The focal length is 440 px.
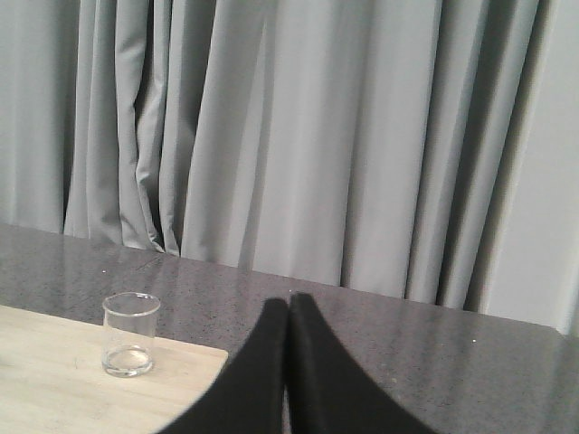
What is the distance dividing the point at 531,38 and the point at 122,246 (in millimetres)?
768

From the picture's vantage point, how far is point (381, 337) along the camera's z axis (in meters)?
0.59

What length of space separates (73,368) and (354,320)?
1.223ft

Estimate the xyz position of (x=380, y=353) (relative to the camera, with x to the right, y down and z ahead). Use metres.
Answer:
(0.108, 0.181, 0.550)

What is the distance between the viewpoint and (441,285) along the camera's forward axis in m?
0.78

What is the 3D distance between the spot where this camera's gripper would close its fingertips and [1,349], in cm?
40.8

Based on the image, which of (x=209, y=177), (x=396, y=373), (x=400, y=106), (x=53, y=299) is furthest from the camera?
(x=209, y=177)

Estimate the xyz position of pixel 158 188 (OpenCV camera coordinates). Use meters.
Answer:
(-0.239, -0.034, 0.790)

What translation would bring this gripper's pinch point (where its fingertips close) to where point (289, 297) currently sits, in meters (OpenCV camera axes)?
(-0.005, 0.107, 0.564)

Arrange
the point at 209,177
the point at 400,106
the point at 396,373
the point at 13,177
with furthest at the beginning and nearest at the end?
the point at 13,177, the point at 209,177, the point at 400,106, the point at 396,373

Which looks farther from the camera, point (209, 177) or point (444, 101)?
point (209, 177)

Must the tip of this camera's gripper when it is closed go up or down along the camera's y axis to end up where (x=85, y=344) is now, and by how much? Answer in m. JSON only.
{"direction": "down", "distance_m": 0.103}

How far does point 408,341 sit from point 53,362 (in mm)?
420

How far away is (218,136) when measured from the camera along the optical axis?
2.521ft

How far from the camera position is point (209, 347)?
46.5 centimetres

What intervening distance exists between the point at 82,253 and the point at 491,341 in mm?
655

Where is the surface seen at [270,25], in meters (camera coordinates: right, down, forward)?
(-0.038, -0.315, 0.771)

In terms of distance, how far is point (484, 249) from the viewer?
0.76 metres

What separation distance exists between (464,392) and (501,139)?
406mm

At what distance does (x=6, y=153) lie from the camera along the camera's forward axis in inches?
33.32

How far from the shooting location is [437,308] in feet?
2.41

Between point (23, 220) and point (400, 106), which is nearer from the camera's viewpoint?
point (400, 106)

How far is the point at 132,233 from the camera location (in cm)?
82.4

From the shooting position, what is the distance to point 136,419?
1.126 feet

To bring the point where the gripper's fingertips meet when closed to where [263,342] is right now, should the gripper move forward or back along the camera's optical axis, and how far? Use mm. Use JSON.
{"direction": "back", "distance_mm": 28}

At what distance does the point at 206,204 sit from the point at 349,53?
1.155 ft
